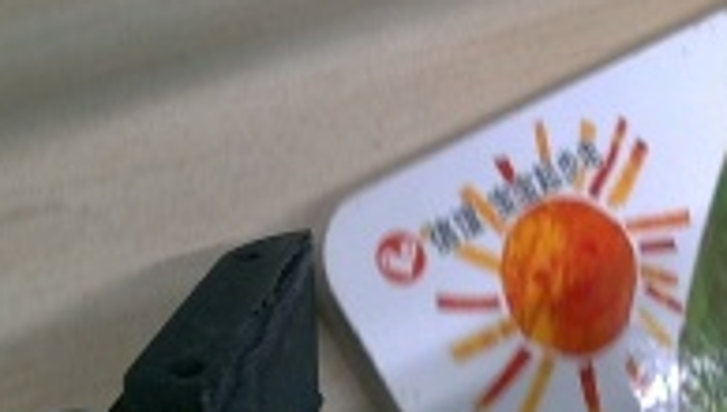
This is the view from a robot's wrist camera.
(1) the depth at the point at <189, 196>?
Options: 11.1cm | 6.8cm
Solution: 11.1cm
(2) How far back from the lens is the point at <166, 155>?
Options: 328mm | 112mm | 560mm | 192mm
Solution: 112mm
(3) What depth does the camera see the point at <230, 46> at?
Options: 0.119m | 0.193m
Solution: 0.119m
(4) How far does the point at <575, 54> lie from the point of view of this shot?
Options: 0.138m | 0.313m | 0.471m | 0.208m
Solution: 0.138m
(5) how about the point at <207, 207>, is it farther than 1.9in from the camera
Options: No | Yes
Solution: Yes
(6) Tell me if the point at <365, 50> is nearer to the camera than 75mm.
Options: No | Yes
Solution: No
